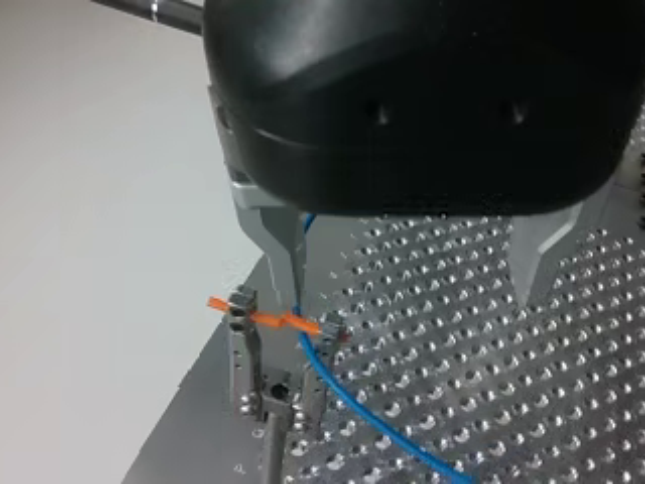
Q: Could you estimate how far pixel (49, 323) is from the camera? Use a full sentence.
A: The distance from the camera to pixel (49, 323) is 37.9 centimetres.
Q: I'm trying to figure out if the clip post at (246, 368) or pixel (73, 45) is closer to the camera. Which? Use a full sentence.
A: Weighing the clip post at (246, 368) against pixel (73, 45) for camera distance, the nearer is the clip post at (246, 368).
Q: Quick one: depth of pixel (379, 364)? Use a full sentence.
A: Along the camera's viewing axis, pixel (379, 364) is 35.6 centimetres out.
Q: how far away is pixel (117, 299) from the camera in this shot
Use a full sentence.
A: Pixel (117, 299) lies at roughly 39.7 centimetres from the camera.
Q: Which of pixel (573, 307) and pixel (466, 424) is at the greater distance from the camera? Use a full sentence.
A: Of pixel (573, 307) and pixel (466, 424), the more remote from the camera is pixel (573, 307).
